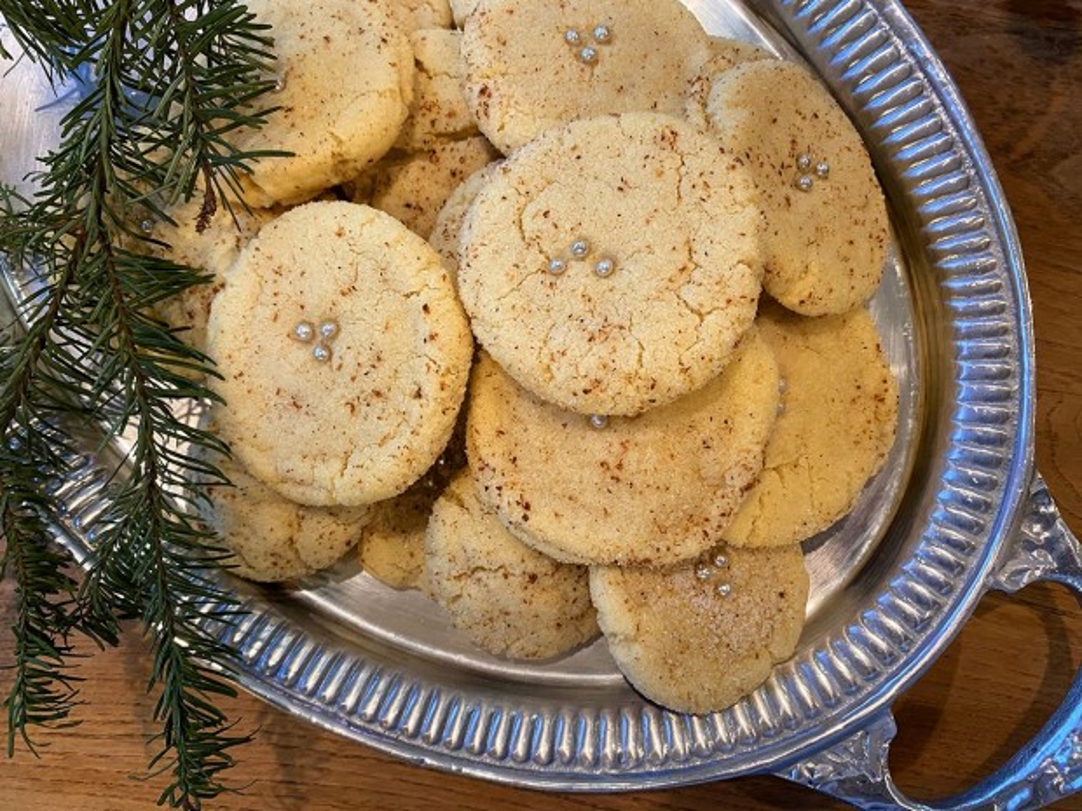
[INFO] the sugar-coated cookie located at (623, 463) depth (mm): 387
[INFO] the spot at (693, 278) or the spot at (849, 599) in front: spot at (693, 278)
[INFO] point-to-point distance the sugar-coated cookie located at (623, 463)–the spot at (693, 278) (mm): 52
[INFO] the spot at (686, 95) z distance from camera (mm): 401
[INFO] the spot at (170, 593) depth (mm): 366
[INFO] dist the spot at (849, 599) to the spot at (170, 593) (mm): 189
